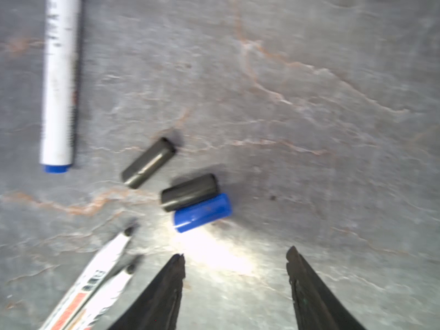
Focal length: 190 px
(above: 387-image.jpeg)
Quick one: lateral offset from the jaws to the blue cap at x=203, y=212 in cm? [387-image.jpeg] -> It comes to 1.8 cm to the left.
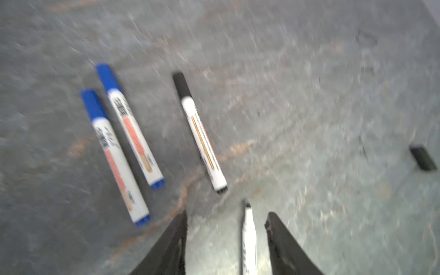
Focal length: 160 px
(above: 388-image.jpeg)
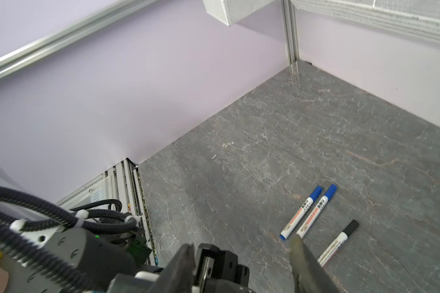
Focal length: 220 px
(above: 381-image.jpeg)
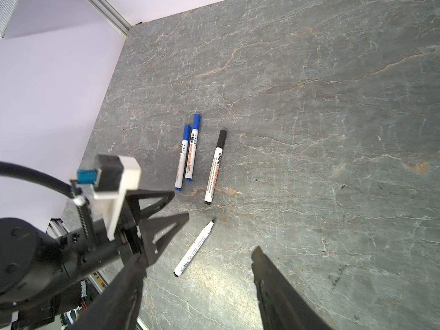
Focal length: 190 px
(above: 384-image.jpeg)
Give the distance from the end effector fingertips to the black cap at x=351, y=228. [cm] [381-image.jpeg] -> It's 40.9 cm.
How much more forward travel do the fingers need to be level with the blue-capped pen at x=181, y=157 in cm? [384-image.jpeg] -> That'd be 29.8 cm.
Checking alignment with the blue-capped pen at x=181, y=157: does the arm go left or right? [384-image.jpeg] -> The blue-capped pen at x=181, y=157? left.
